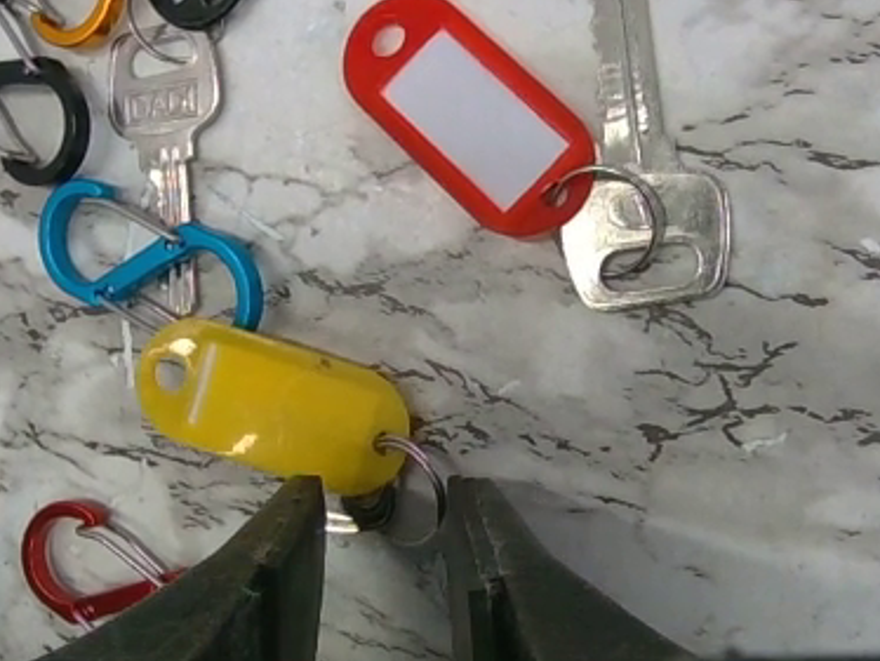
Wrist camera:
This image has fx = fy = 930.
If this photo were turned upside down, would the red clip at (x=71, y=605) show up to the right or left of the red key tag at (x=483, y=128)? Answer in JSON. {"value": "right"}
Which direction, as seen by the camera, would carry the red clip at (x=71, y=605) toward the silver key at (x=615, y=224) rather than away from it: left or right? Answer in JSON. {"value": "right"}
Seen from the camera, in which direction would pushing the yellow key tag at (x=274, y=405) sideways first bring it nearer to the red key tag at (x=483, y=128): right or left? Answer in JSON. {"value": "right"}
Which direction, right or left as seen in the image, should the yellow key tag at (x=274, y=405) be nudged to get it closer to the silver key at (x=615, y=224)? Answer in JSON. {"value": "right"}
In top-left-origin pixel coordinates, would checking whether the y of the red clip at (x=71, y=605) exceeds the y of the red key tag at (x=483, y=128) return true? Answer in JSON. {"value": "yes"}
